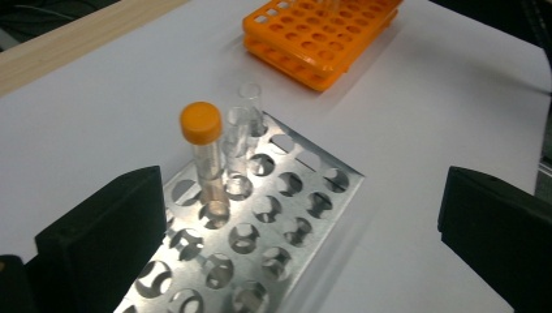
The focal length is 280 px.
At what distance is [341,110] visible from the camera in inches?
13.09

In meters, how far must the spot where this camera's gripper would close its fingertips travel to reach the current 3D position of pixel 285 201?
0.071

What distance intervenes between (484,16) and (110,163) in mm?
667

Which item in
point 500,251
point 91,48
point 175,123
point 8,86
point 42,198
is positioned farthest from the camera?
point 91,48

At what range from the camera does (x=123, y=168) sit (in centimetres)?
26.0

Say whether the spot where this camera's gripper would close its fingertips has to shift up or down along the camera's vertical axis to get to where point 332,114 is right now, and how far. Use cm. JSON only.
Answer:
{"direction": "up", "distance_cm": 5.7}

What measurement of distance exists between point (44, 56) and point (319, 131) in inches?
13.87

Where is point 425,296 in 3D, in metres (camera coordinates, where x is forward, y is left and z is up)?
(0.233, -0.124, -0.116)

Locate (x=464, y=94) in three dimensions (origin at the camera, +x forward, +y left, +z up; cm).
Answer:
(37.5, -25.1, 8.3)

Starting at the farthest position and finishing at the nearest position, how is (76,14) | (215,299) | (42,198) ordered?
(76,14), (42,198), (215,299)

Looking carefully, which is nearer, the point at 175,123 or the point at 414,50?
the point at 175,123

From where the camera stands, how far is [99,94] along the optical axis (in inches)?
11.92

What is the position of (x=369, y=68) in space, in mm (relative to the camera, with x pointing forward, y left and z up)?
(379, -125, 118)

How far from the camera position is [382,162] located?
30.1cm

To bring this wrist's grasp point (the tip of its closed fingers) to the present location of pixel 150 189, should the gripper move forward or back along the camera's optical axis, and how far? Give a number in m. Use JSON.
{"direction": "back", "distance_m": 0.034}

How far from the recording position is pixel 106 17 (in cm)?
40.5

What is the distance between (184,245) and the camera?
0.523ft

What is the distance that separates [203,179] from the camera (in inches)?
7.05

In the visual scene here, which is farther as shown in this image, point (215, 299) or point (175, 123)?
point (175, 123)

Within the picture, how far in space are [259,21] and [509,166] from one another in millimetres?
336

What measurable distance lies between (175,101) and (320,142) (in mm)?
166

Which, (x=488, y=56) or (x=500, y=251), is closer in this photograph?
(x=500, y=251)

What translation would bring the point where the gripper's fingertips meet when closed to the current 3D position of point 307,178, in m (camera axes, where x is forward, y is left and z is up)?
(0.079, -0.012, -0.007)

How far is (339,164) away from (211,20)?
1.008 ft

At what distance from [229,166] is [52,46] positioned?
1.124ft

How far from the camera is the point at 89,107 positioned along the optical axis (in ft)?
0.957

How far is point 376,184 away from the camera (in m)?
0.285
